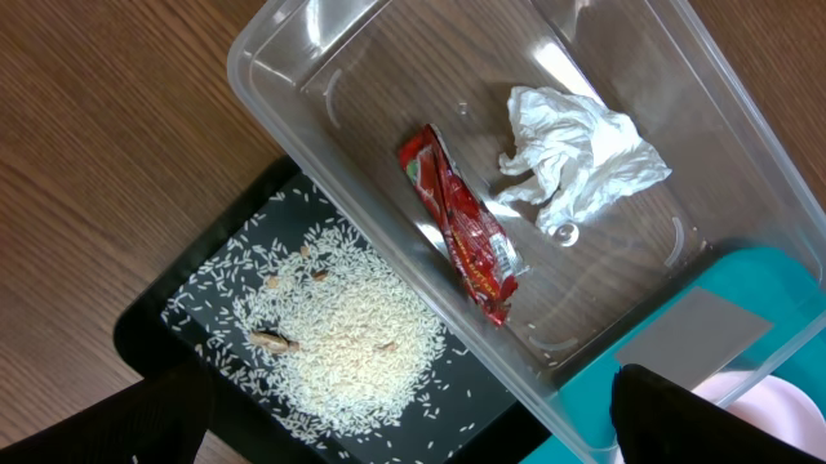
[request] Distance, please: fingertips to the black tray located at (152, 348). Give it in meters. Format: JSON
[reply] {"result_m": 0.276}
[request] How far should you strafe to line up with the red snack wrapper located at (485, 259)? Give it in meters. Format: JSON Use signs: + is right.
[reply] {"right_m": 0.048}
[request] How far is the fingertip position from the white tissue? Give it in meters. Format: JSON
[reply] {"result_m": 0.197}
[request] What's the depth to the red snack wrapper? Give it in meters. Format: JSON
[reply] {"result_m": 0.283}
